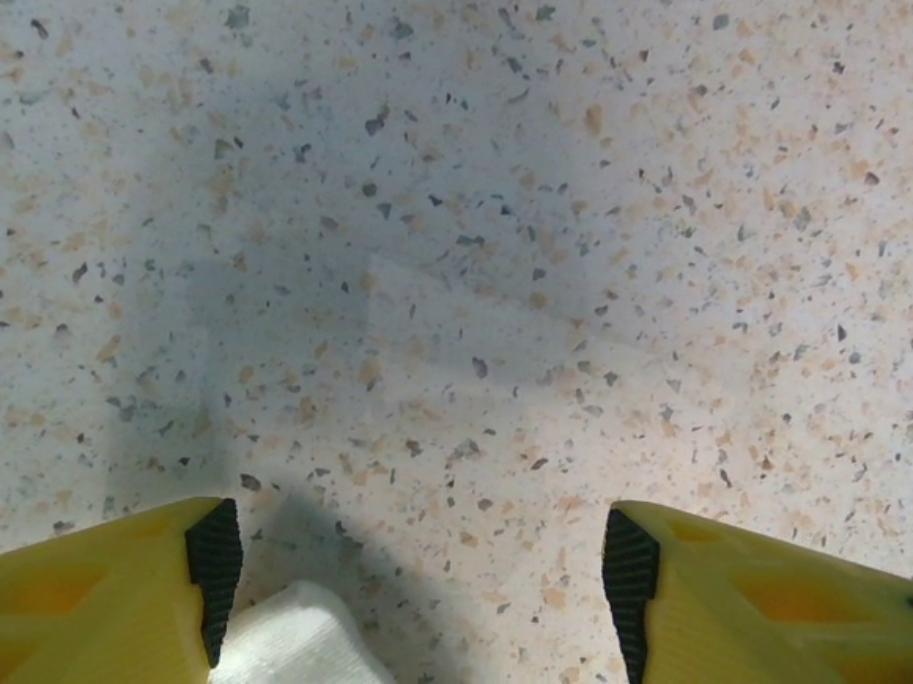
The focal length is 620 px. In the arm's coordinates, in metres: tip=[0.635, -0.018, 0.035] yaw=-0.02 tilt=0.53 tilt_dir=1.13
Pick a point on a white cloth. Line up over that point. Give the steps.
White cloth: at (299, 637)
Spot straight below the gripper: (397, 500)
Error right in the picture: about -0.018 m
Error up in the picture: about -0.020 m
Picture right, in the arm's axes = (cos(yaw), sin(yaw)) = (cos(-0.02), sin(-0.02)) = (1.000, -0.020)
Picture up, in the arm's axes = (-sin(yaw), cos(yaw)) = (0.020, 1.000)
Move = error right * picture right + error up * picture up = -0.018 * (1.000, -0.020) + (-0.020) * (0.020, 1.000) = (-0.018, -0.020) m
Target = tip + move = (0.635, -0.018) + (-0.018, -0.020) = (0.617, -0.038) m
Length of the move = sqrt((-0.018)^2 + (-0.020)^2) = 0.027 m
Lined up before the move (within 0.02 m)? 0.027 >= 0.02, so no
